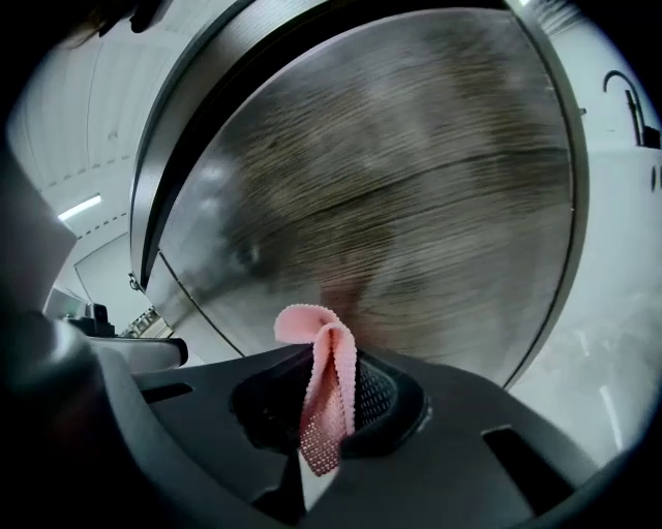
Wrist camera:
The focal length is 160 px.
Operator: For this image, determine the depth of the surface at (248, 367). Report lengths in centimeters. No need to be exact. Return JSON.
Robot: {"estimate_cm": 6}
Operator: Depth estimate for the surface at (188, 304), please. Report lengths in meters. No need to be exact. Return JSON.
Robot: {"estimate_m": 0.18}
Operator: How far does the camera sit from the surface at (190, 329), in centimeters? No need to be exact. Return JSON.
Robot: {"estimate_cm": 24}
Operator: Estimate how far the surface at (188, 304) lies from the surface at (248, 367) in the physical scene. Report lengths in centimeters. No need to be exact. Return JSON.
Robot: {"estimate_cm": 21}
